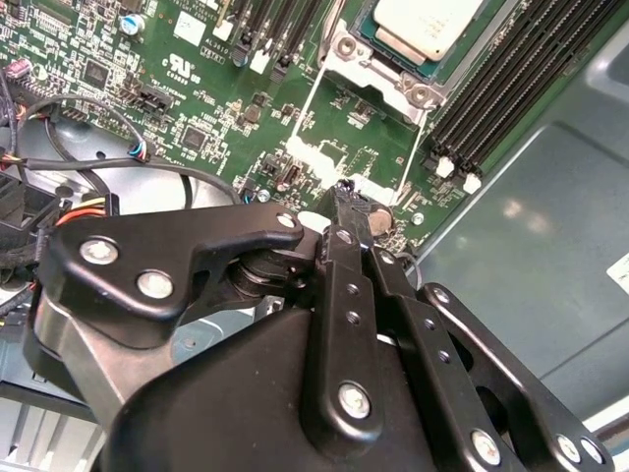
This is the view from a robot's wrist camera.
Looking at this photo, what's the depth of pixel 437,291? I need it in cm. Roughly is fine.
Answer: roughly 12 cm
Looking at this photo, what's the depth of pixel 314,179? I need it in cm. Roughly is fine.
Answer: roughly 24 cm
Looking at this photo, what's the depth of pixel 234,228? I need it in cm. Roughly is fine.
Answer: roughly 10 cm
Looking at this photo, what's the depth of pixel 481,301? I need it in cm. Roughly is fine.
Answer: roughly 20 cm
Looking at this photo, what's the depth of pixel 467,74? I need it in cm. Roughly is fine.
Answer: roughly 20 cm
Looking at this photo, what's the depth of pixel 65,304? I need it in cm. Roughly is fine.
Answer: roughly 7 cm
